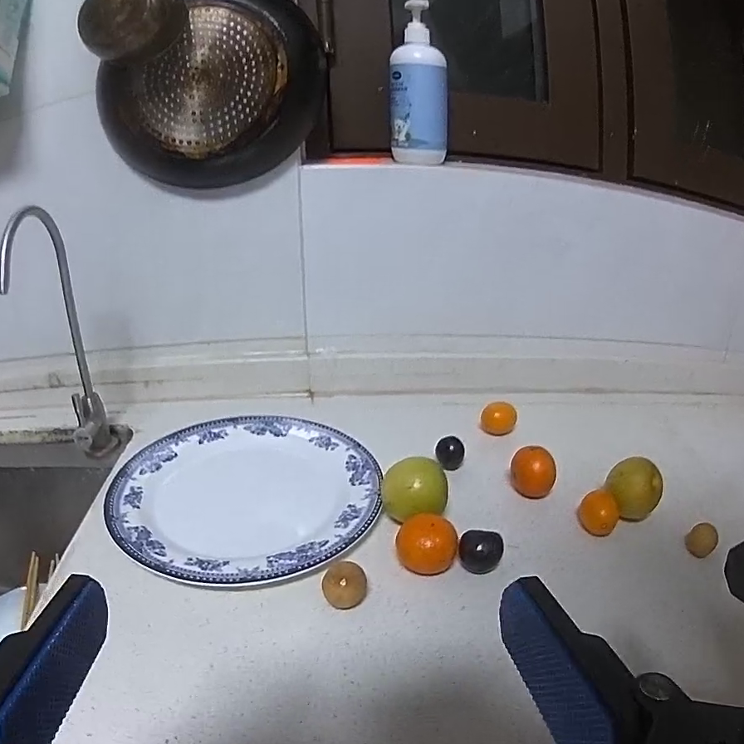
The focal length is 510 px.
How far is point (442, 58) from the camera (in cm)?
39.4
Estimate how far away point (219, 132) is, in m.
0.40
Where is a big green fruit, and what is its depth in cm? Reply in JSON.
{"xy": [413, 483], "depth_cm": 34.3}
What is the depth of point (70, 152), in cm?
43.8
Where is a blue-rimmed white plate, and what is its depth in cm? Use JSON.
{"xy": [251, 498], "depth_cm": 39.9}
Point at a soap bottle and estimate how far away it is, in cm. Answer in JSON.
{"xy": [417, 63], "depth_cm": 39.4}
